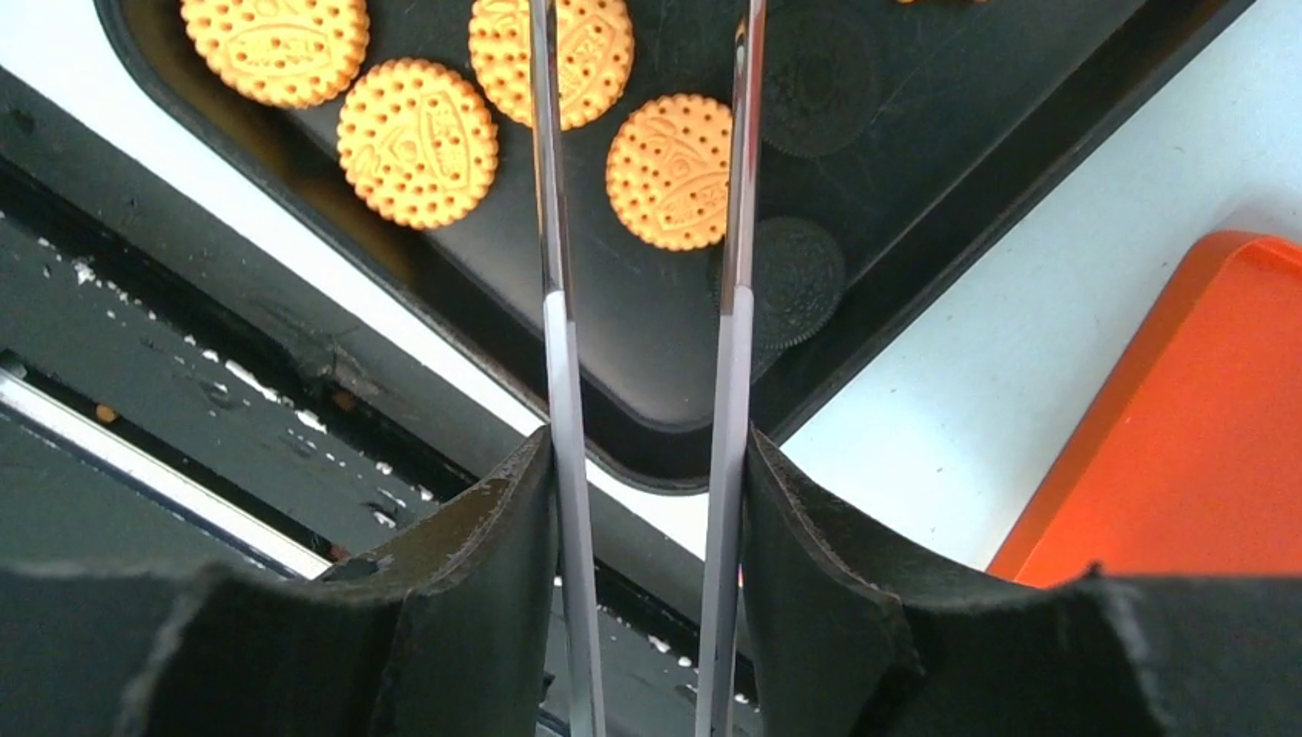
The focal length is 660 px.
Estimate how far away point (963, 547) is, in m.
0.275
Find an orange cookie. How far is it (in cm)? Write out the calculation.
Location: (418, 131)
Edges: (362, 198), (472, 88)
Size in pixels = √((472 - 362)² + (198 - 88)²) = 156 px
Physical size ≈ 4.7 cm
Distance = focal length · physical size / size in pixels = 660 · 4.7 / 156 = 19.9 cm
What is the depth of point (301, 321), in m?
0.236
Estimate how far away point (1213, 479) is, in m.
0.272
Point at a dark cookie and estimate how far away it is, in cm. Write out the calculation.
Location: (797, 272)
Edges: (799, 220), (799, 343)
Size in pixels = 343 - 220 = 123 px
Physical size ≈ 4.1 cm
Distance = focal length · physical size / size in pixels = 660 · 4.1 / 123 = 22.0 cm
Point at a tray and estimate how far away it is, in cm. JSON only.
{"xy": [1011, 77], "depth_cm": 21.6}
